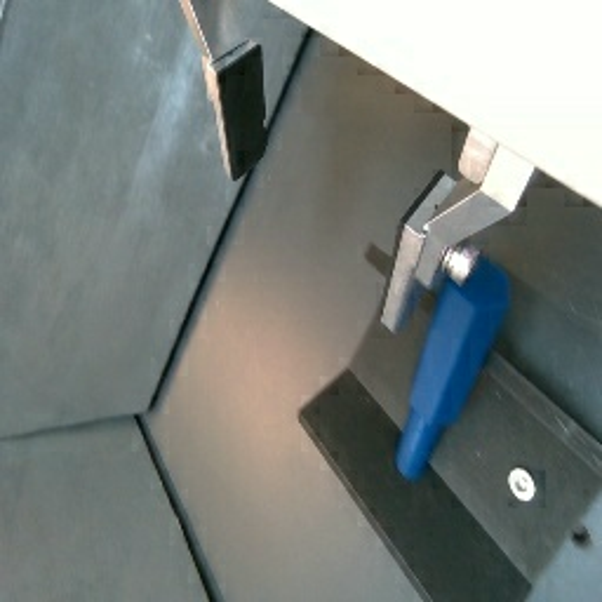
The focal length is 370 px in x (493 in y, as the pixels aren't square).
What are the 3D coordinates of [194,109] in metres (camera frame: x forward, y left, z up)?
(0.294, 0.081, 0.115)

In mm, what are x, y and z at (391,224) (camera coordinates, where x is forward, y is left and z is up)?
(232, -61, 36)

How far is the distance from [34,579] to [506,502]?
343 millimetres

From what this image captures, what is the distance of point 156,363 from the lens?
1.111 ft

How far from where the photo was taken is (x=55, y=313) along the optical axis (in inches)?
12.95

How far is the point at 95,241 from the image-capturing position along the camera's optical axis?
0.32m

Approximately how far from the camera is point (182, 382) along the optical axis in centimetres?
33.5

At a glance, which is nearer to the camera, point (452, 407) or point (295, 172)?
point (452, 407)

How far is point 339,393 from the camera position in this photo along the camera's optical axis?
0.22m

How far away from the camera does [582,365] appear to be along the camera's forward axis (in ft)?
0.55

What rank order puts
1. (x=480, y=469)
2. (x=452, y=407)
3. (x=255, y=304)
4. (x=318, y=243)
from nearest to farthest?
1. (x=452, y=407)
2. (x=480, y=469)
3. (x=318, y=243)
4. (x=255, y=304)

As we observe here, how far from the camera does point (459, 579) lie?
6.53 inches

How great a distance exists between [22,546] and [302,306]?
280 mm

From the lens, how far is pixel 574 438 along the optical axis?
12.9 cm

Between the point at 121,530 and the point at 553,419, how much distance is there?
0.32 m

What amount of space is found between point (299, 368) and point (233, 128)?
0.474ft

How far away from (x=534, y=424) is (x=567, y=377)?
2.3 centimetres

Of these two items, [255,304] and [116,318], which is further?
[116,318]

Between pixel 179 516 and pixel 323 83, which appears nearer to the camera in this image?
pixel 323 83

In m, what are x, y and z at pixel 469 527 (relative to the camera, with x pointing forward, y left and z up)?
(0.179, -0.086, -0.084)

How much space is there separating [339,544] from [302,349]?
3.83 inches

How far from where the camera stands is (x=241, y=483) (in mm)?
281

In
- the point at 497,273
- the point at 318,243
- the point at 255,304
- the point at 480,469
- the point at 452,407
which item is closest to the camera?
the point at 497,273
